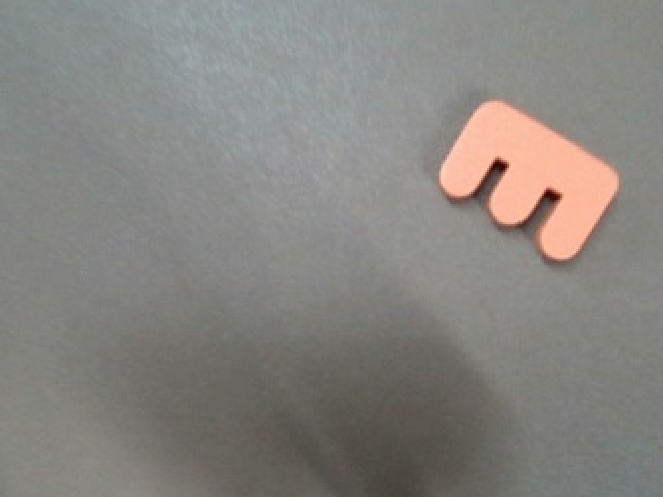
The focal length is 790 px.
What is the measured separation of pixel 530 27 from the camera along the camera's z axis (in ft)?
0.54

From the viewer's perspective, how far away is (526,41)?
0.544 ft

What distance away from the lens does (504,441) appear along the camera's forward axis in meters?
0.16

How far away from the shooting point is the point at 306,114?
0.551 feet

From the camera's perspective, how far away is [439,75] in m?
0.17

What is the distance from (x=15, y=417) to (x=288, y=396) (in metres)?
0.06

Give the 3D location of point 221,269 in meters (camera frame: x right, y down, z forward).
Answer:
(-0.024, 0.005, 0.168)

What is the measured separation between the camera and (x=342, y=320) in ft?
0.55

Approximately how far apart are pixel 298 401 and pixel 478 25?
8.6 centimetres

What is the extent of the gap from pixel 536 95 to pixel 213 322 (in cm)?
8.2

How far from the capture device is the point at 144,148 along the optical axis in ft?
0.56

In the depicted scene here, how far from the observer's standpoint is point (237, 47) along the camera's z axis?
0.17 m

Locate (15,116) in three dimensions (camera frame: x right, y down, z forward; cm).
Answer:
(-6.9, -2.9, 17.2)

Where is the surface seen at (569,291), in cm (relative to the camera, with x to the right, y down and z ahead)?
(4.9, 0.9, 16.4)

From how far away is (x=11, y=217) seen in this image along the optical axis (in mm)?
171

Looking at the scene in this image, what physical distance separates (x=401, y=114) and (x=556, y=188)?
3.5 cm

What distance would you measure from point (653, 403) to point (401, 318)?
55mm

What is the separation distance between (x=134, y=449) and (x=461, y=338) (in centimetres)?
7.6
